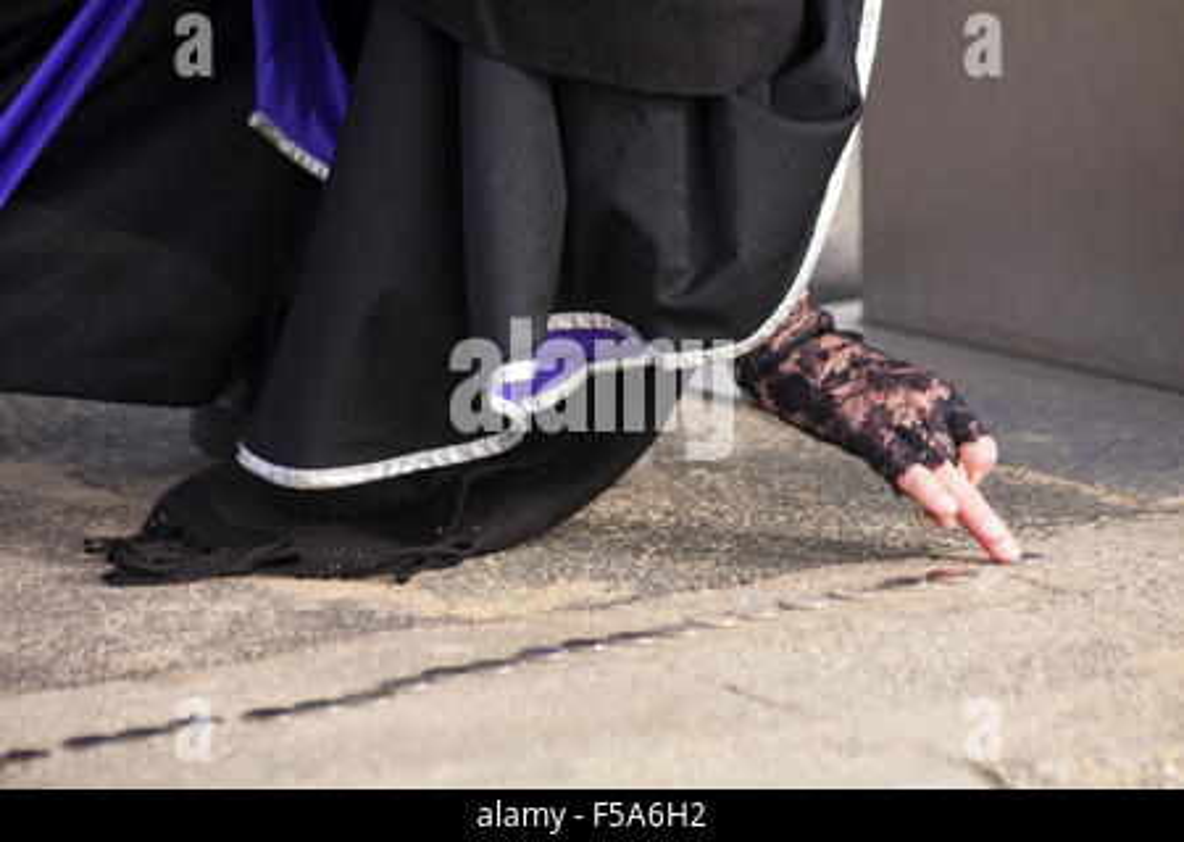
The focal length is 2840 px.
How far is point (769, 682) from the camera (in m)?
1.518
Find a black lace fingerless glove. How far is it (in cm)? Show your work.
Location: (856, 396)
Endpoints: (753, 351), (972, 440)
Apparent size = √((972 - 753)² + (440 - 351)²) = 236 px
Real size ≈ 14.5 cm
Depth = focal length · real size / apparent size = 2840 · 14.5 / 236 = 174.5 cm
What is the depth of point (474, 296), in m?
1.658
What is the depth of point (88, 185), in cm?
180.0
